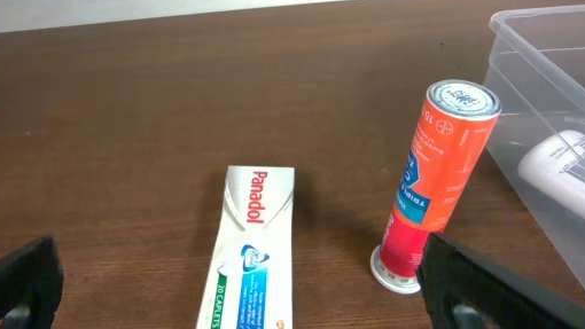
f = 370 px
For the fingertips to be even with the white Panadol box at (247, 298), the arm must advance 7.0 centimetres.
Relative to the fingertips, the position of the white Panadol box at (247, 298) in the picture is lower.
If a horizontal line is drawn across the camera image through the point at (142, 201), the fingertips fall below it.
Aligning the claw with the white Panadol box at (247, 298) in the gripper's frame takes 0.2 centimetres to the right and 10.3 centimetres down.
